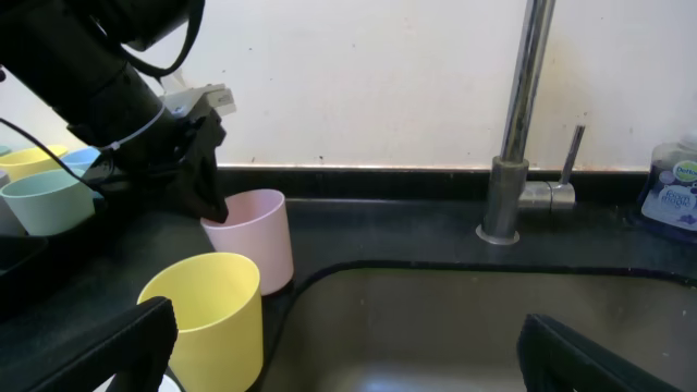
Prompt: Which side of the yellow cup at pixel <209, 283> is the midpoint between the yellow cup at pixel <209, 283> and the tap, left or right?
Response: right

Prompt: Should a centred tool travel towards or away from the right side of the frame to grab the tap?
Response: towards

Prompt: In a top-to-bottom list of what's in the photo, would the yellow cup at pixel <209, 283> be placed after the tap?
Response: yes

